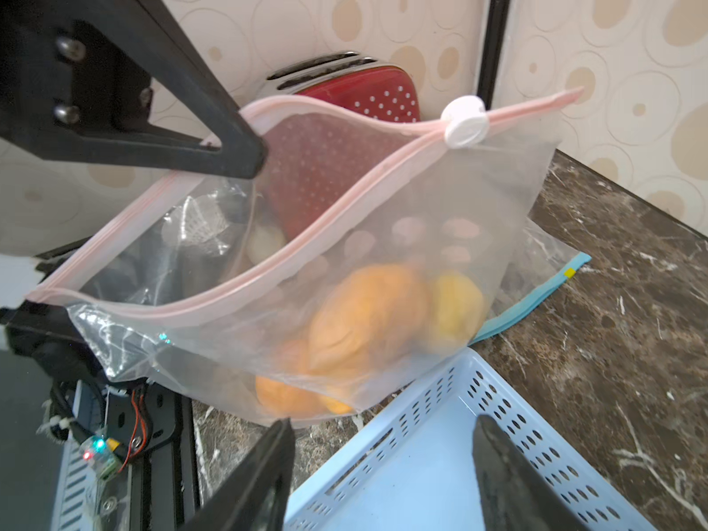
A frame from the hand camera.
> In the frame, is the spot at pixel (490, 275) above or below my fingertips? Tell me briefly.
In the frame, the spot at pixel (490, 275) is above the fingertips.
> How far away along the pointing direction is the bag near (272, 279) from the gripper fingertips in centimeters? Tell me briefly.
Still 5 cm.
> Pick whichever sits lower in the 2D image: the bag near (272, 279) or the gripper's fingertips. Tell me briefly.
In the 2D image, the gripper's fingertips appear lower than the bag near (272, 279).
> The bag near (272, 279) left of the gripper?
yes
